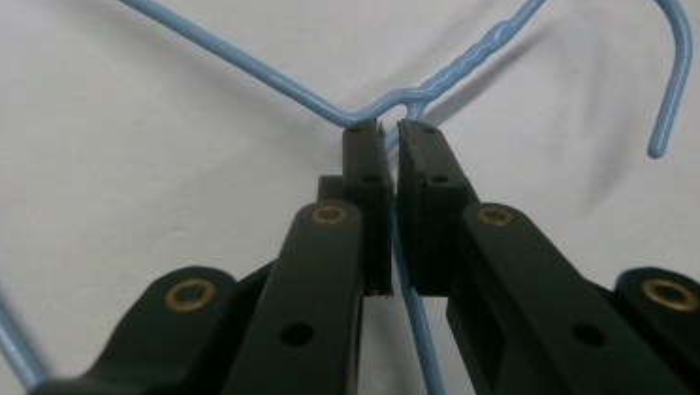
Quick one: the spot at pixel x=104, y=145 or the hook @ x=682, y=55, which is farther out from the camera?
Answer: the hook @ x=682, y=55
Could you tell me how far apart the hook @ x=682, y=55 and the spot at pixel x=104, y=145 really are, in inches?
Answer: 7.8 inches
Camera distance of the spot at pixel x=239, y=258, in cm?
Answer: 11.4 centimeters
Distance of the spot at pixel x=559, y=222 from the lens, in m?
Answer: 0.127 meters
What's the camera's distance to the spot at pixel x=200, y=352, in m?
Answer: 0.049 meters
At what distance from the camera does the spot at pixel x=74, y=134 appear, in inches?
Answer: 4.5 inches
